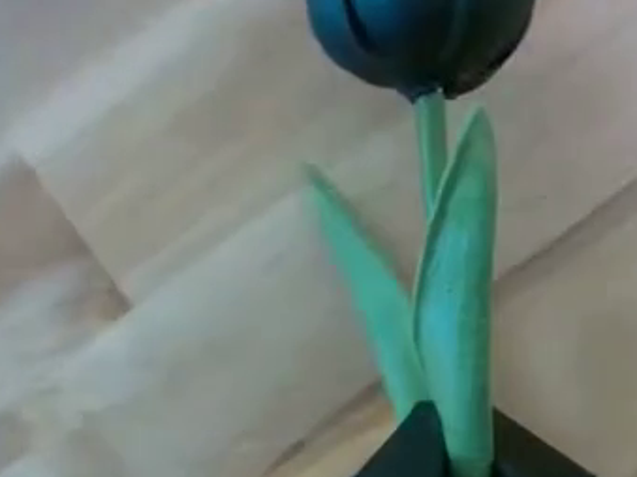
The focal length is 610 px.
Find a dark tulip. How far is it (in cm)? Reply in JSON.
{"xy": [423, 34], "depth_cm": 8.7}
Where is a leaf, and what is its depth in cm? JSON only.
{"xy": [378, 290], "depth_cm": 12.1}
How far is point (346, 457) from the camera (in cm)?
12.6
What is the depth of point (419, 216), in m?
0.122
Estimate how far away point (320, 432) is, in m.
0.125
